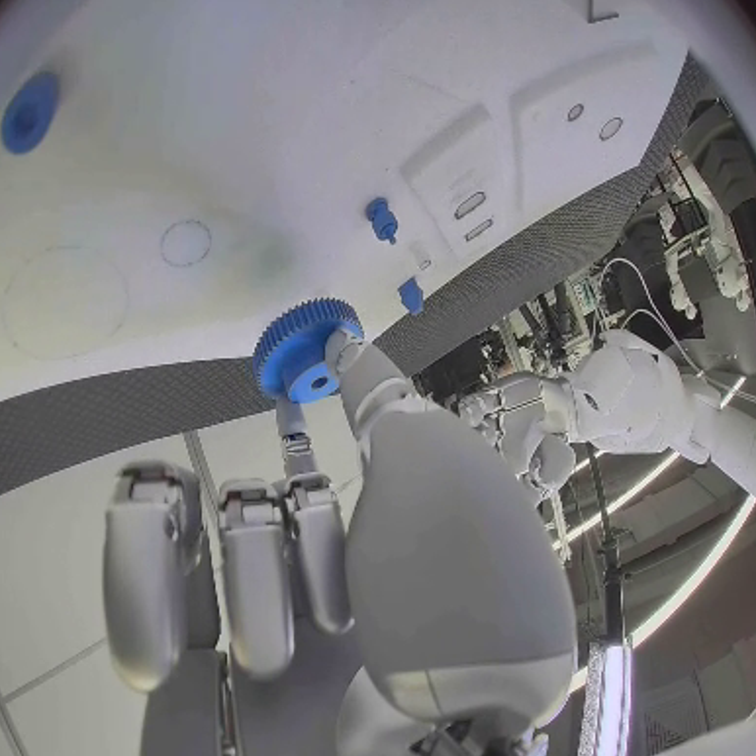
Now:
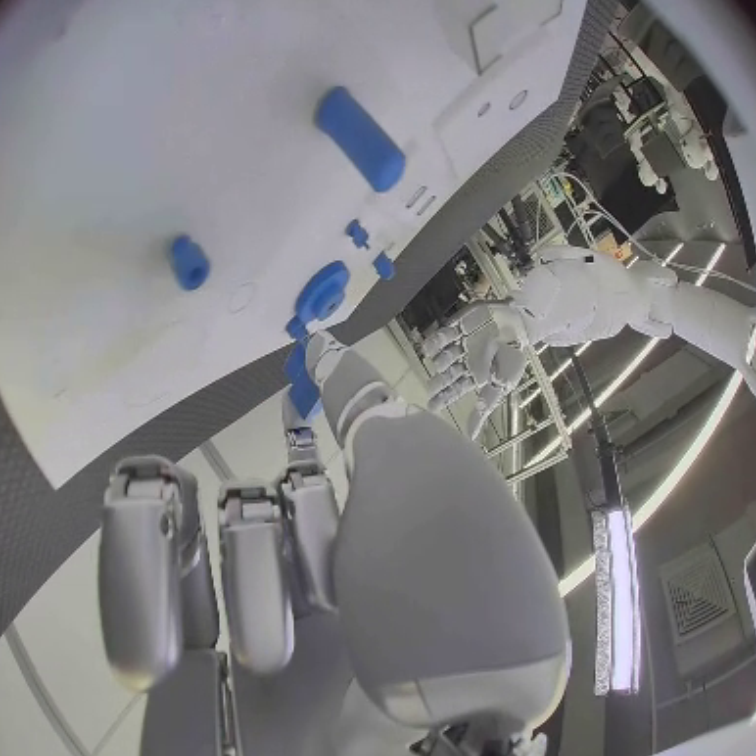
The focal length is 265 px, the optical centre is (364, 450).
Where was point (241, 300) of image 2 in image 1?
[193, 249]
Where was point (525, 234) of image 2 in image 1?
[563, 326]
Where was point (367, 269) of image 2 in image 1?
[391, 294]
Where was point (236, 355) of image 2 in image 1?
[193, 339]
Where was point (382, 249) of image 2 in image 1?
[414, 272]
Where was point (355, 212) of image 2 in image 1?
[386, 182]
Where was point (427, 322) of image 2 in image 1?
[445, 393]
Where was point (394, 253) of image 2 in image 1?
[427, 286]
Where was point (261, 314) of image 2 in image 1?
[230, 289]
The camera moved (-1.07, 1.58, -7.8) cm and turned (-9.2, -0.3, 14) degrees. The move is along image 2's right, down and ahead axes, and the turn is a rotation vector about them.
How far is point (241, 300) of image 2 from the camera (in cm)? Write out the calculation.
Same point in image 1: (193, 249)
Lens distortion: too large to triangulate
Depth ≈ 16.0 cm
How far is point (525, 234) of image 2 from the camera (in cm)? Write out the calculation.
Same point in image 1: (563, 326)
Lens distortion: too large to triangulate
Depth ≈ 59.4 cm
